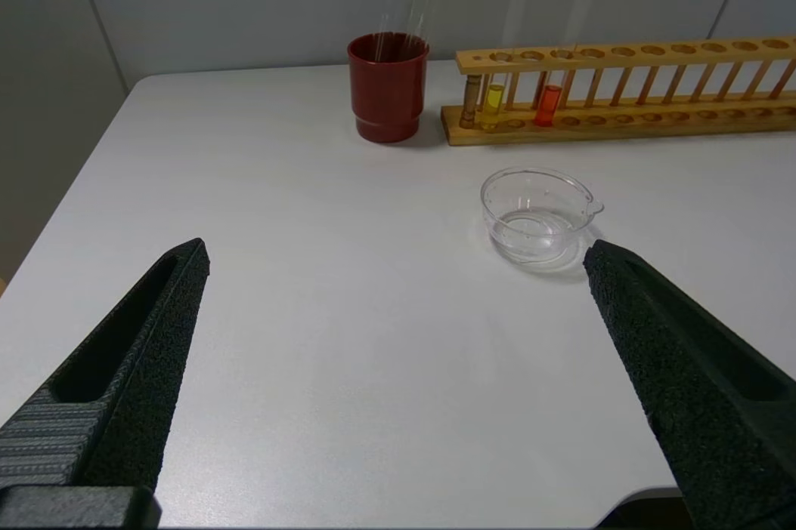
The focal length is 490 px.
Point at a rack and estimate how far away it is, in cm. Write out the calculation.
Pixel: (751, 110)
Edge pixels: (642, 44), (646, 137)
Size in pixels = sqrt((646 - 642)^2 + (137 - 44)^2) = 93 px
Physical size: about 9.1 cm
Distance = focal length * physical size / size in pixels = 490 * 9.1 / 93 = 47.9 cm
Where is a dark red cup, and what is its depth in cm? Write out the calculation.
Pixel: (391, 110)
Edge pixels: (388, 32), (388, 142)
Size in pixels = 142 - 32 = 110 px
Physical size: about 11.2 cm
Distance = focal length * physical size / size in pixels = 490 * 11.2 / 110 = 49.9 cm
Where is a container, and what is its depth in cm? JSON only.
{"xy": [542, 206], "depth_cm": 43.4}
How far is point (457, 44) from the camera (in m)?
0.664
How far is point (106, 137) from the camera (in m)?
0.552
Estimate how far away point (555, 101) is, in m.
0.485
